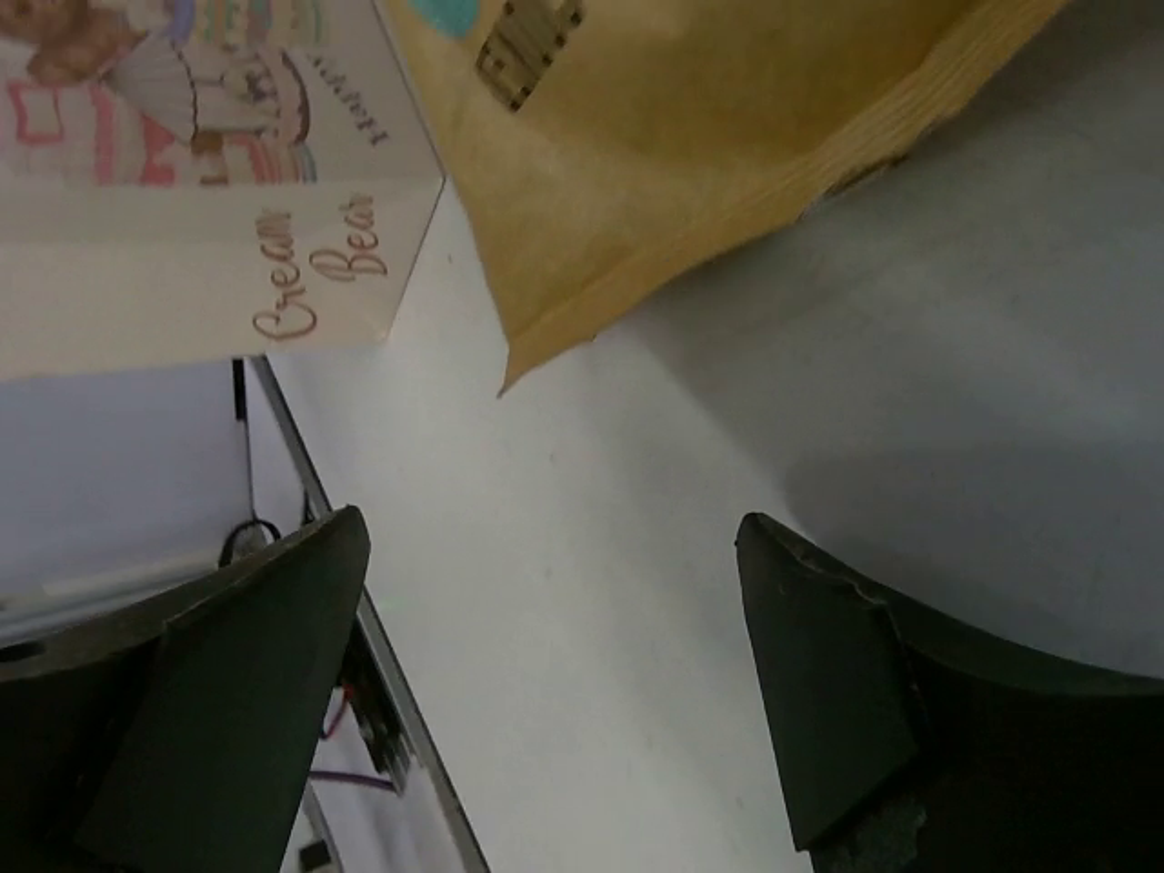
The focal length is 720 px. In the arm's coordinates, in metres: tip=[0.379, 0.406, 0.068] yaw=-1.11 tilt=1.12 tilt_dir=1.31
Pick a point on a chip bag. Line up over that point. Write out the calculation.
Chip bag: pixel (728, 128)
Where the gripper would land: (714, 491)
Offset right in the image: about 0.034 m
Offset up in the image: about 0.073 m
Image right, in the arm's axes = (cos(yaw), sin(yaw)) = (cos(-1.11), sin(-1.11)) = (0.445, -0.896)
Image up, in the arm's axes = (-sin(yaw), cos(yaw)) = (0.896, 0.445)
Move = offset right * image right + offset up * image up = 0.034 * (0.445, -0.896) + 0.073 * (0.896, 0.445) = (0.081, 0.002) m
Goal = tip + move = (0.379, 0.406) + (0.081, 0.002) = (0.460, 0.408) m
Distance to move = sqrt(0.081^2 + 0.002^2) = 0.081 m
Already lined up (within 0.02 m)? 0.081 >= 0.02, so no
